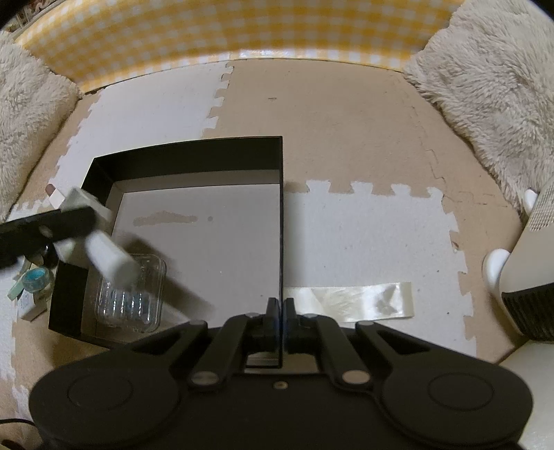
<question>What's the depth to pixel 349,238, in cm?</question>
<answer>24.2 cm</answer>
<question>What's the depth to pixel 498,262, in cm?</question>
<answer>21.1 cm</answer>
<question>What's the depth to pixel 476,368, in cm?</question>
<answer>4.6 cm</answer>
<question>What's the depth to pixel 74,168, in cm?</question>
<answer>29.3 cm</answer>
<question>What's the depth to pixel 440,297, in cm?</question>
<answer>21.7 cm</answer>
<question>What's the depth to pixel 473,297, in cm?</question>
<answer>21.5 cm</answer>
